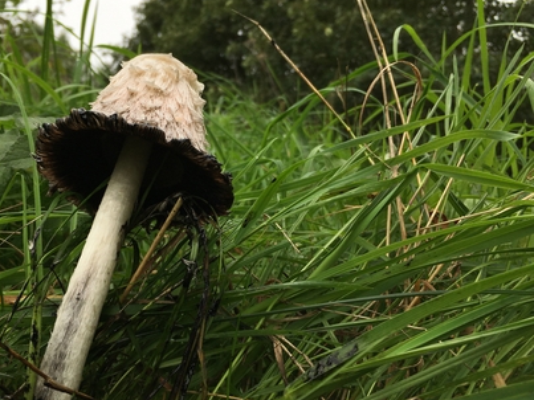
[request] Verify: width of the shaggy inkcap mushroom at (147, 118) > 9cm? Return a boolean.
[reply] false
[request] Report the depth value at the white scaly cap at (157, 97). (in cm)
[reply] 26cm
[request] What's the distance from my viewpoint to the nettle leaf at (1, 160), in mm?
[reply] 337mm
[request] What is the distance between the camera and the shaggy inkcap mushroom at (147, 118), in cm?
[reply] 25cm
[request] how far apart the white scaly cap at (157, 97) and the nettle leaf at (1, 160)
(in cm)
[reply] 11cm
